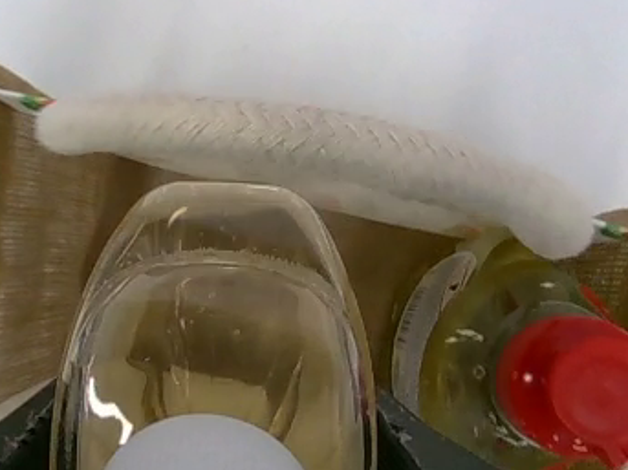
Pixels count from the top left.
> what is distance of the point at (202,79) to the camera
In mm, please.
363
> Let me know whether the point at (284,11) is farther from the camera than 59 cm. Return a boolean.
false
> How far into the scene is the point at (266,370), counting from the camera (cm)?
12.0
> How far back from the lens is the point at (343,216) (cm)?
35.1
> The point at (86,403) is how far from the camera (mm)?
113
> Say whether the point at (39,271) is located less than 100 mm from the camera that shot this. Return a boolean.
false
